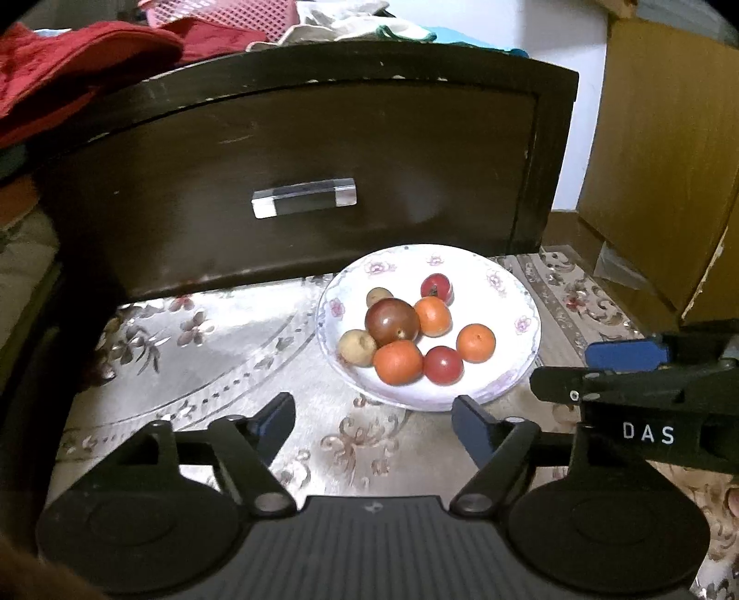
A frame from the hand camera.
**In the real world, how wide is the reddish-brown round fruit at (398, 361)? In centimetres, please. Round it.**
~3 centimetres.

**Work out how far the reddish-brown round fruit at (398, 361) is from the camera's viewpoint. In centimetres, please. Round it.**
~23 centimetres.

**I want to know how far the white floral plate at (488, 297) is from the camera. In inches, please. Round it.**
~12 inches.

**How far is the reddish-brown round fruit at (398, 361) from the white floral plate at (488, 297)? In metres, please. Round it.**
~0.12 metres.

